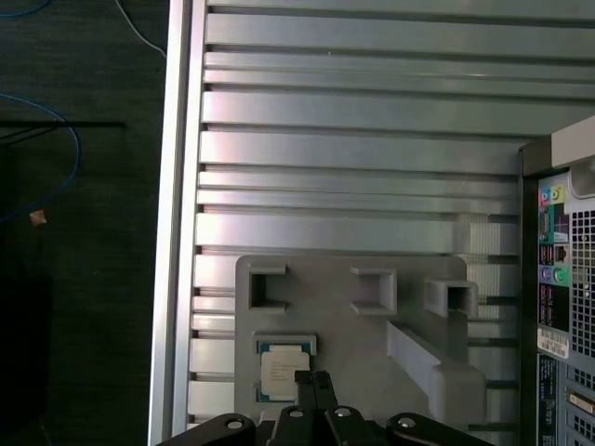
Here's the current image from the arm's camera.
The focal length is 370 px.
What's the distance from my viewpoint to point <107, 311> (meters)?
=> approx. 1.195 m
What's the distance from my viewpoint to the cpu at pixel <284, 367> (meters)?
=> approx. 0.324 m
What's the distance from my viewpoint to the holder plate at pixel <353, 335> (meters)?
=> approx. 0.342 m
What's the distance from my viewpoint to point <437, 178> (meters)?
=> approx. 0.356 m
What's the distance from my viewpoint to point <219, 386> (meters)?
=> approx. 0.345 m
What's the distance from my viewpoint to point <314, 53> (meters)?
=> approx. 0.360 m
